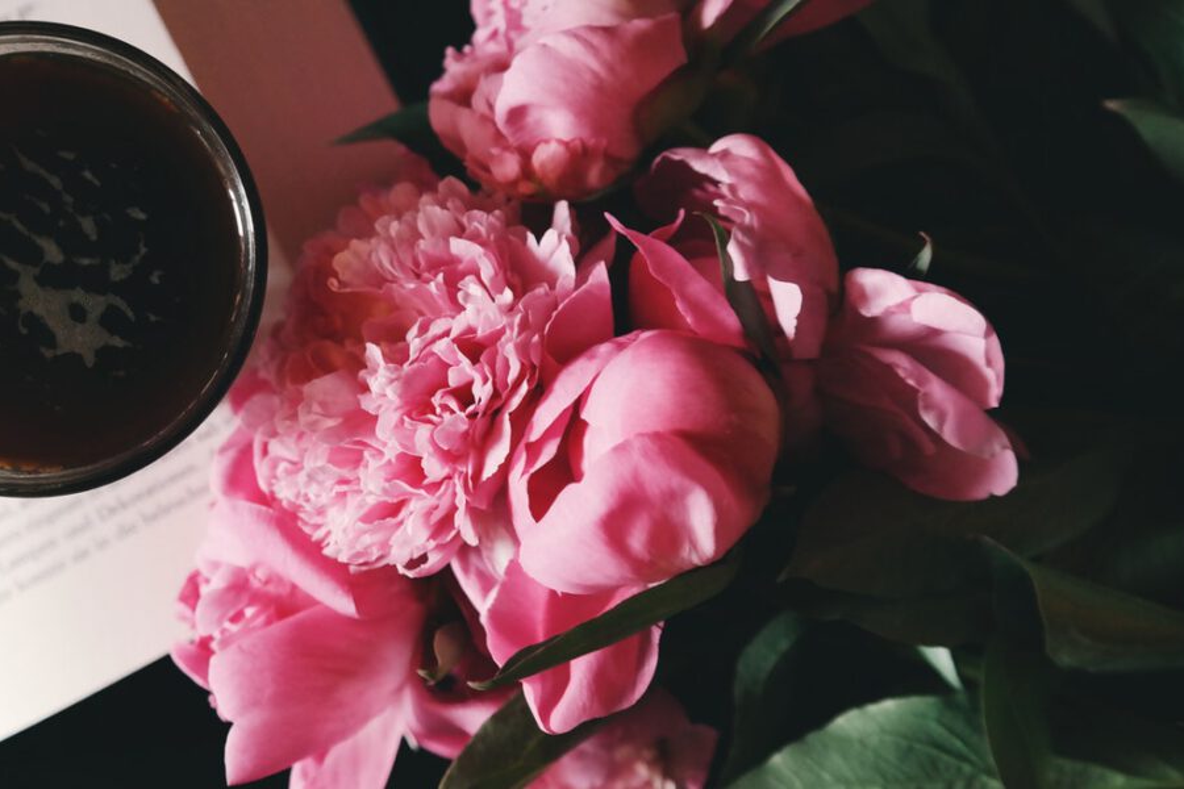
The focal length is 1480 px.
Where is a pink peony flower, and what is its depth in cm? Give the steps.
Location: (415, 370)
Edges: (309, 535), (513, 203)
Size in the image = √((513 - 309)² + (535 - 203)²) = 390 px
Real size ≈ 6.8 cm
Depth = focal length · real size / size in the image = 1480 · 6.8 / 390 = 25.8 cm
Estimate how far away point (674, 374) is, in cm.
22.3
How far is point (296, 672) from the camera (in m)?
0.266
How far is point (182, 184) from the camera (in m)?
0.325
